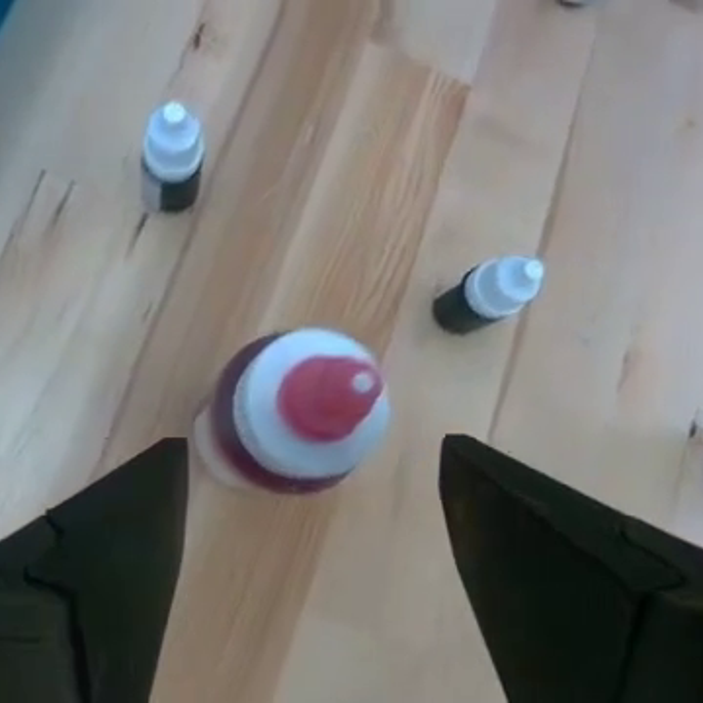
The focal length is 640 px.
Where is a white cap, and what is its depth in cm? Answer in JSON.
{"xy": [172, 129], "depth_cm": 17.7}
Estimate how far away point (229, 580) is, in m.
0.201
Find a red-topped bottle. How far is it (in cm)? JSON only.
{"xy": [289, 428], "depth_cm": 11.3}
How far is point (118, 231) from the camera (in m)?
0.215
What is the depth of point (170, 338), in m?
0.211
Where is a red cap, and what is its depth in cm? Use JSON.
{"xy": [332, 383], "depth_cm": 10.8}
